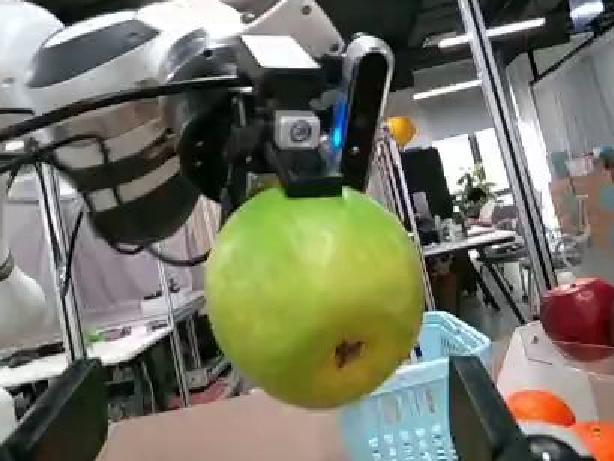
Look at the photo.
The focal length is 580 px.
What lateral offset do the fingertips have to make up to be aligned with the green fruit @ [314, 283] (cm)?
0.8 centimeters to the right, approximately.
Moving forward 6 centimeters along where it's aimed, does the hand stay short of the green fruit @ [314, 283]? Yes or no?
No.
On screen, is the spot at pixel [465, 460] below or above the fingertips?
The spot at pixel [465, 460] appears below the fingertips in the photo.
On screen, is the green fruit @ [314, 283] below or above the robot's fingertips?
The green fruit @ [314, 283] appears above the robot's fingertips in the picture.
